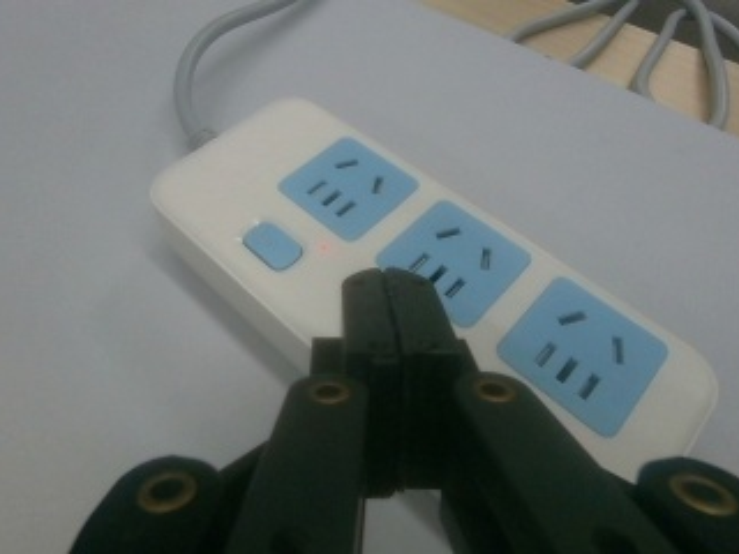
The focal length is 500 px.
The surface at x=165, y=88 lies at roughly 232 mm from the camera.
From the viewpoint of this photo, the surface at x=670, y=407 is 128 mm away.
Judging by eye, the surface at x=275, y=208 is 157 mm from the camera.
